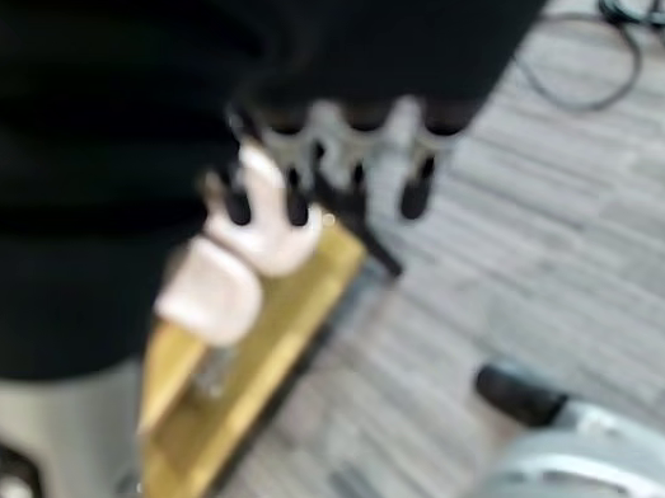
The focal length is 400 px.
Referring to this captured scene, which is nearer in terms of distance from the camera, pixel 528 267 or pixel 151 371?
pixel 151 371

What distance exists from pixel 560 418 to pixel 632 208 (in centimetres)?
32.3

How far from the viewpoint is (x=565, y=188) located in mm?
637

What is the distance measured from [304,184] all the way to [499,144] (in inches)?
25.93

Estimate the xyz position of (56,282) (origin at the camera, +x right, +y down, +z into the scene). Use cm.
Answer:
(-4.6, 0.6, 6.8)

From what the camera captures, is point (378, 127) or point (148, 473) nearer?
point (378, 127)

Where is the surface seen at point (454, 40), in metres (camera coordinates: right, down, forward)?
(0.022, -0.038, 0.077)

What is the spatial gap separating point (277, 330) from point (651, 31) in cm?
76.9

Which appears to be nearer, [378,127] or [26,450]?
[26,450]

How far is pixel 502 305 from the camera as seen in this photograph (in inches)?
23.79

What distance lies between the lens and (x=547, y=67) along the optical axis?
738 millimetres

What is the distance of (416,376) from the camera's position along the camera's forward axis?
2.021 ft

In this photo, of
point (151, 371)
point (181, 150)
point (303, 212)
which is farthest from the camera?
point (151, 371)

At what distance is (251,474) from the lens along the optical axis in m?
0.665

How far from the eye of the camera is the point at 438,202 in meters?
0.723

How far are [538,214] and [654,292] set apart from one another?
7.40 inches

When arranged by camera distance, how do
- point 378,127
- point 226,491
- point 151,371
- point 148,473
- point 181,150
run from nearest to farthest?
point 181,150 → point 378,127 → point 151,371 → point 148,473 → point 226,491

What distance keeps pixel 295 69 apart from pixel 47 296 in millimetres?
59

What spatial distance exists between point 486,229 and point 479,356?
209 mm

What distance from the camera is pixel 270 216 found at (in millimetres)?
425

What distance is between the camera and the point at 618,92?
2.170 ft

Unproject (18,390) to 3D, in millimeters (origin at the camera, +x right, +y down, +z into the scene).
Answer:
(-67, 30, 83)

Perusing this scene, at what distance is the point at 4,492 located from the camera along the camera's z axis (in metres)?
0.103
